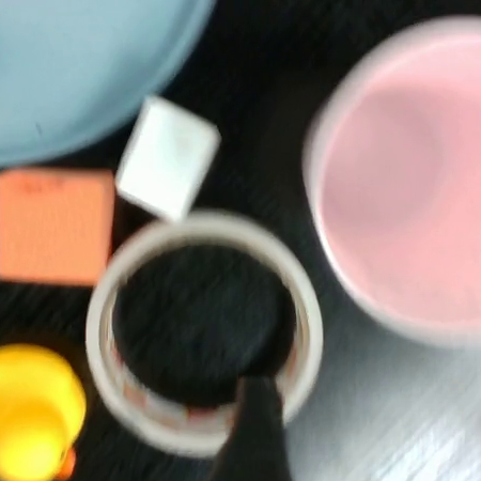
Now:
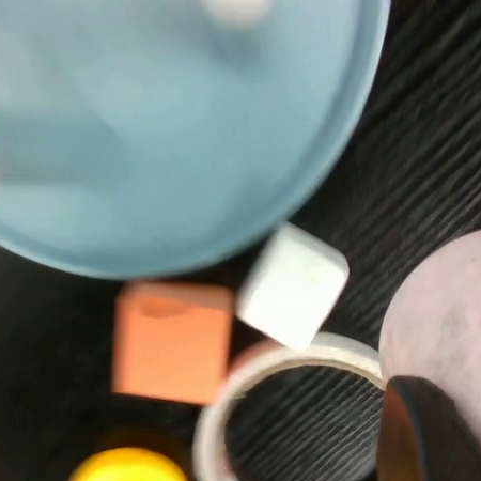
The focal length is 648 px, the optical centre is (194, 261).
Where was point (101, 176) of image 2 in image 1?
out of view
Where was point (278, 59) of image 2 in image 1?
out of view
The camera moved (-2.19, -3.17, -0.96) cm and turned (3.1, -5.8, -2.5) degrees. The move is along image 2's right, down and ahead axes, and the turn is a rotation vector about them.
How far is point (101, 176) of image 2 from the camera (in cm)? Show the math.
In image 1: out of view, so can't triangulate
Estimated depth ≈ 28.3 cm
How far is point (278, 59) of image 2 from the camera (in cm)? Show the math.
In image 1: out of view, so can't triangulate
Estimated depth ≈ 26.8 cm
